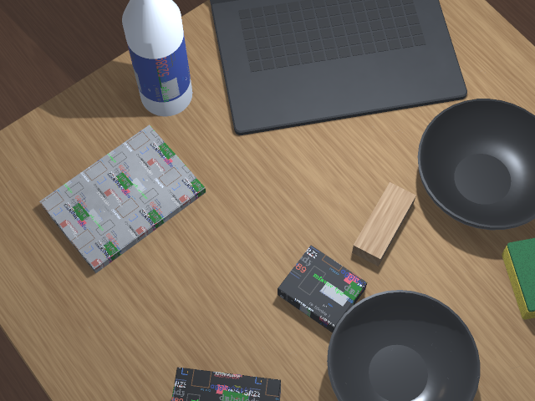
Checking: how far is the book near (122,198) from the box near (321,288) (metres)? approx. 0.30 m
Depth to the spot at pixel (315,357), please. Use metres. approx. 1.22 m
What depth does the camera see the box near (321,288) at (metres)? approx. 1.23 m
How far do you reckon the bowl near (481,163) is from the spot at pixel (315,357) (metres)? approx. 0.37 m
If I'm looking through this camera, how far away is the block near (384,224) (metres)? approx. 1.27 m
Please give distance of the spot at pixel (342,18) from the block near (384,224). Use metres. approx. 0.35 m
